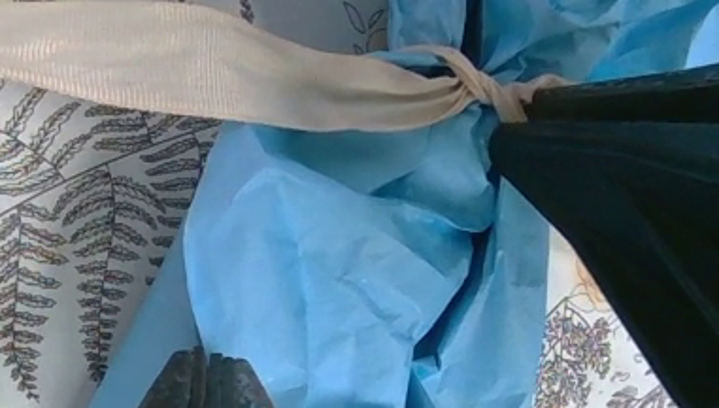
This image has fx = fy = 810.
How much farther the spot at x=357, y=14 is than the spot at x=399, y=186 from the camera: 4.8 centimeters.
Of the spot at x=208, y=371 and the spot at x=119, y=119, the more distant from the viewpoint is the spot at x=119, y=119.
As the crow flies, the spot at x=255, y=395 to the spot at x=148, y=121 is 10.2 centimeters.
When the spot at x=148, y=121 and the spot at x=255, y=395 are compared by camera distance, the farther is the spot at x=148, y=121.
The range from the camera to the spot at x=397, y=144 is 18.9 centimeters.
